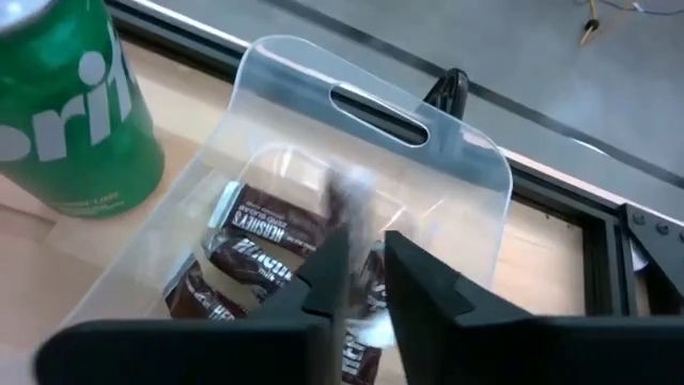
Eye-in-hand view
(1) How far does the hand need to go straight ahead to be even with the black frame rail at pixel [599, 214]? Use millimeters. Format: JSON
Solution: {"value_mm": 134}
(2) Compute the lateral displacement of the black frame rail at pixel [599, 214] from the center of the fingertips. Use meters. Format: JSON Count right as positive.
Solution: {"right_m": 0.177}
